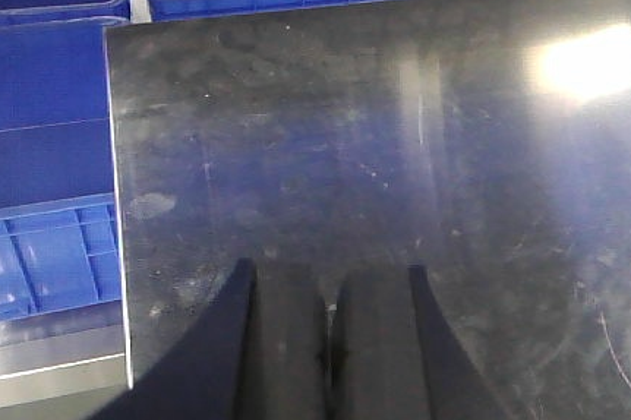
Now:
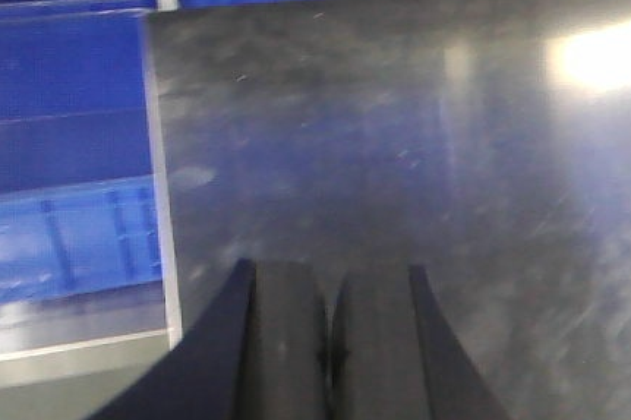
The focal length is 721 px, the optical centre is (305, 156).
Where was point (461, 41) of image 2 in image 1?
[436, 52]
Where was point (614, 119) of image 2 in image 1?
[591, 133]
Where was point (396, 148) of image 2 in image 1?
[368, 168]
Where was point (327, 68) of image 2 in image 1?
[296, 83]
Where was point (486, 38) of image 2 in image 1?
[461, 49]
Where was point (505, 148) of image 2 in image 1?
[481, 166]
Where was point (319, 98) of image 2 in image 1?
[289, 116]
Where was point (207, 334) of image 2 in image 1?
on the gripper
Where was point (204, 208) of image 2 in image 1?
[166, 237]
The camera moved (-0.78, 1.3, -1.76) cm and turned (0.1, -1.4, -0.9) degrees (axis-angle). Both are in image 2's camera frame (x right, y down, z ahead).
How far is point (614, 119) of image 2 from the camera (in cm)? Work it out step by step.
In image 1: (591, 133)
Lens distortion: small
Without the rotation = (591, 133) rotated by (-0.1, 1.4, 0.9) degrees = (612, 139)
Shift in y = 139 - 119 = 20 px
Pixels from centre = 139 - 156 = -17 px
Depth = (focal length · move down - pixels from centre · move ahead) / shift = (721 · 1.3 - (-17) · (-1.76)) / 20 = (937.3 - 29.92) / 20 = 907.38 / 20 = 45.4 cm
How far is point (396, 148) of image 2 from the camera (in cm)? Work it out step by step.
In image 1: (368, 168)
Lens distortion: small
Without the rotation = (368, 168) rotated by (-0.1, 1.4, 0.9) degrees = (386, 170)
Shift in y = 170 - 148 = 22 px
Pixels from centre = 170 - 156 = 14 px
Depth = (focal length · move down - pixels from centre · move ahead) / shift = (721 · 1.3 - 14 · (-1.76)) / 22 = (937.3 - (-24.64)) / 22 = 961.94 / 22 = 43.7 cm
